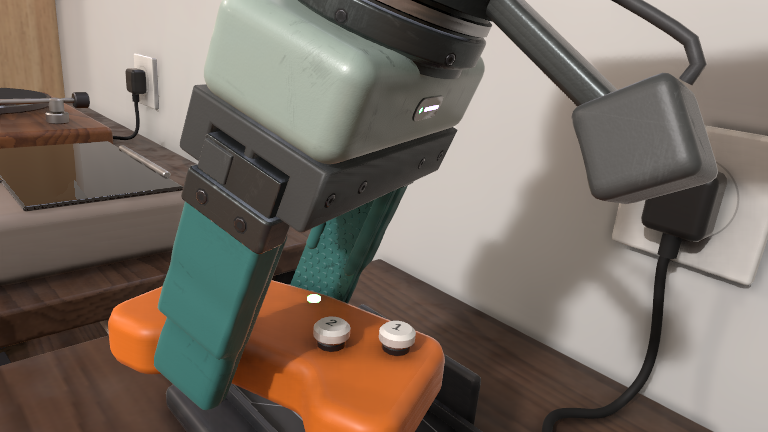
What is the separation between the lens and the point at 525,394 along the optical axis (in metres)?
0.37

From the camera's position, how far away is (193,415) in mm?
301

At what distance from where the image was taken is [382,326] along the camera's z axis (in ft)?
0.70

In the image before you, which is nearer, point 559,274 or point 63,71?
point 559,274

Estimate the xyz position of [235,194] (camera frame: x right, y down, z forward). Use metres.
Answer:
(-0.041, -0.006, 0.155)

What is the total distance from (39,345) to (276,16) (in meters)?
1.19

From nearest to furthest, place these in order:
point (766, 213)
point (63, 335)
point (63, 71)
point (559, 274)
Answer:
point (766, 213)
point (559, 274)
point (63, 335)
point (63, 71)

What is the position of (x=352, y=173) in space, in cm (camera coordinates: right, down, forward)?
(-0.9, -1.2, 15.5)

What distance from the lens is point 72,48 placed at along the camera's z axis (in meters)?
1.26

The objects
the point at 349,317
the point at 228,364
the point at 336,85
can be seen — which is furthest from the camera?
the point at 349,317

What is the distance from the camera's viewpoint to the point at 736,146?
0.31 metres

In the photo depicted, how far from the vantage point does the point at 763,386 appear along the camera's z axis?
1.073ft

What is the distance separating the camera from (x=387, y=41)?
0.15 m

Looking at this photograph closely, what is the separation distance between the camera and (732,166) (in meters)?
0.31

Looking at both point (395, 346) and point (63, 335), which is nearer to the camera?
point (395, 346)

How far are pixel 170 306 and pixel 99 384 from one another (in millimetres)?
209

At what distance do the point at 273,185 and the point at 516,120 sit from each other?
1.020 ft

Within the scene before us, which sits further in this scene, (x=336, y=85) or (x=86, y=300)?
(x=86, y=300)

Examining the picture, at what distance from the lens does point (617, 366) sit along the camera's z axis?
39.4 centimetres

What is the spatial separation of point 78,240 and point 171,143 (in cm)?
48.7

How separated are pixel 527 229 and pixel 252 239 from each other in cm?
31.5

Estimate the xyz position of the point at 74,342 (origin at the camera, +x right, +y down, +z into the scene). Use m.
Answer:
(-0.614, 0.251, 1.105)
